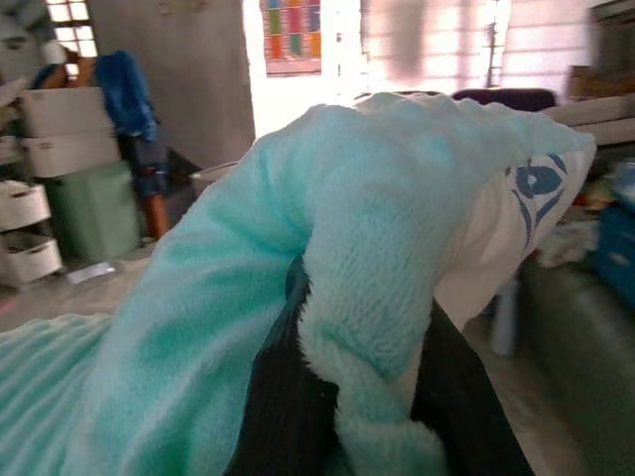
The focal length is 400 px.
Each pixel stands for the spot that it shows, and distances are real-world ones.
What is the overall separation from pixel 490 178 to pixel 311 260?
0.094m

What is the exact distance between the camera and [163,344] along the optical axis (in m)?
0.084

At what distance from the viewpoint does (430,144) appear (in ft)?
0.324

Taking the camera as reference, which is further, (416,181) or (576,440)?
(576,440)

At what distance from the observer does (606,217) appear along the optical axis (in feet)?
3.023

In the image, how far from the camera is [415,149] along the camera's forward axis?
0.092m

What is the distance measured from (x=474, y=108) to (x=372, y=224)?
13.9cm

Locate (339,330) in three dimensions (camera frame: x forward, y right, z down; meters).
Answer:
(0.059, 0.004, 0.015)

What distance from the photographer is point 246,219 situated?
0.358ft

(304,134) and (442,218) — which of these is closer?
(442,218)

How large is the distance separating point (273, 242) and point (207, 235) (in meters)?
0.018

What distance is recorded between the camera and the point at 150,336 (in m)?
0.086

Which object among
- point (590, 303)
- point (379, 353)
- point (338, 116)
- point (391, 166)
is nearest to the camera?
point (379, 353)

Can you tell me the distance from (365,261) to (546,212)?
14.3 centimetres

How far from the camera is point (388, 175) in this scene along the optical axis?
0.075m

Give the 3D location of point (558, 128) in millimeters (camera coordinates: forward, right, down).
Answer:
(202, 122, -53)

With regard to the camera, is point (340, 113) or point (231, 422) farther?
point (340, 113)

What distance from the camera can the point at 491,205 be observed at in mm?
135

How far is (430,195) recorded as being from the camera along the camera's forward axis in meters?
0.075

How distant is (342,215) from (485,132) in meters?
0.111

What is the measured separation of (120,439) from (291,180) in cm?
6.7

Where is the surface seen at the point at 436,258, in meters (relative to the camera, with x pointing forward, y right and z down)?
(0.068, 0.020, 0.004)

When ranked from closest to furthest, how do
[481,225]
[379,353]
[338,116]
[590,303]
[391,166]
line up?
[379,353], [391,166], [338,116], [481,225], [590,303]
